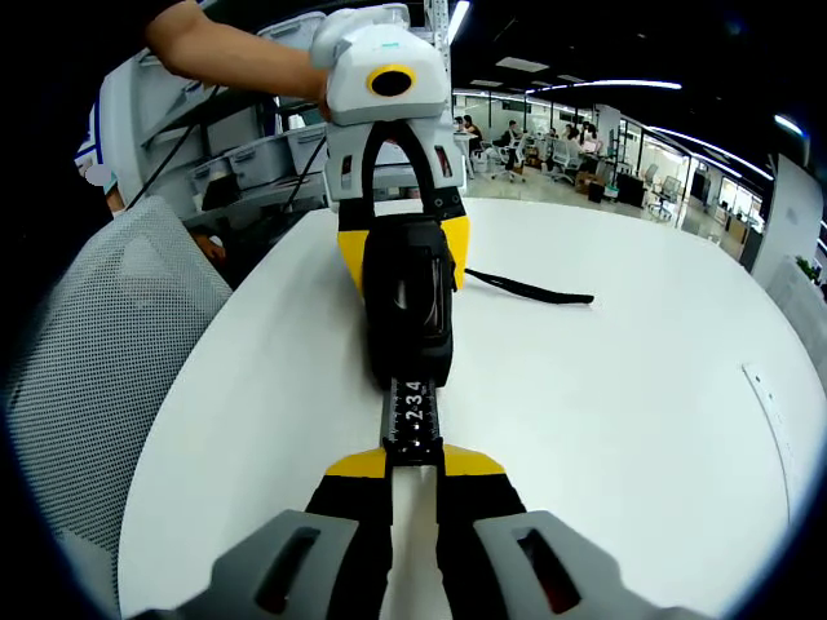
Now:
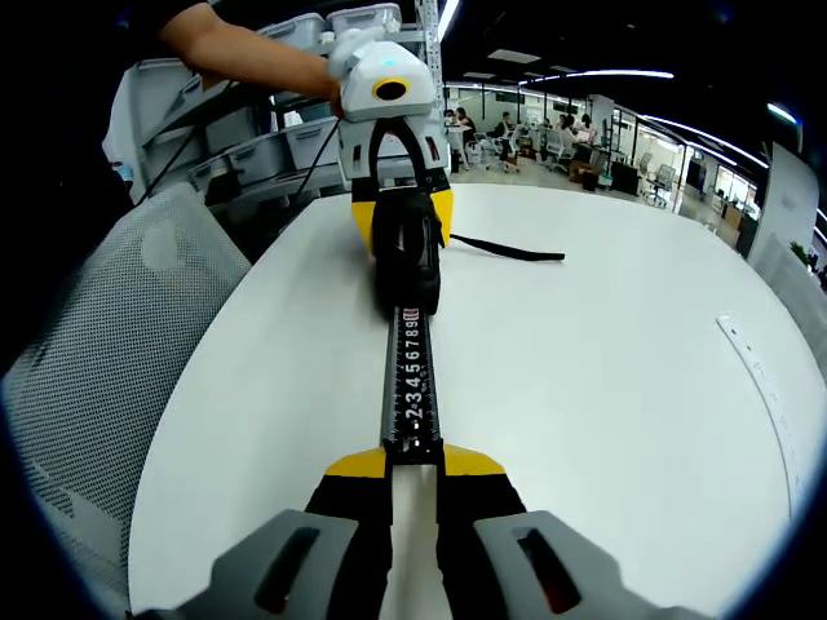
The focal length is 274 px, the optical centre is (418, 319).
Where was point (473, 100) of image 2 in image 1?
[480, 108]
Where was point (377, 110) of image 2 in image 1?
[374, 110]
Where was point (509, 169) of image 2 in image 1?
[515, 179]
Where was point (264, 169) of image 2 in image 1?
[264, 174]
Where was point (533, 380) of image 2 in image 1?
[555, 470]
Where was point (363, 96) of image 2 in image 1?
[355, 90]
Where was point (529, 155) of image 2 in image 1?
[535, 165]
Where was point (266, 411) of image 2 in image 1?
[241, 491]
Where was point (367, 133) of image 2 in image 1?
[360, 141]
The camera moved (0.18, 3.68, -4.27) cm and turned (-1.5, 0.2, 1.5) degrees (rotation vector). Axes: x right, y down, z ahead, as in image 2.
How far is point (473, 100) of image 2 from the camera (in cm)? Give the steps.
In image 1: (480, 108)
Lens distortion: too large to triangulate
Estimated depth ≈ 414.5 cm
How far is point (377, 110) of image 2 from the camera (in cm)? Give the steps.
In image 1: (374, 110)
Lens distortion: too large to triangulate
Estimated depth ≈ 17.9 cm
